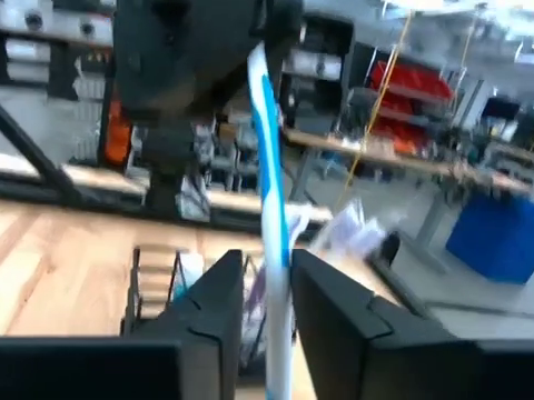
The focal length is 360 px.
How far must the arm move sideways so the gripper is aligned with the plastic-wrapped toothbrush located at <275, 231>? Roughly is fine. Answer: Close to 3 mm to the right.
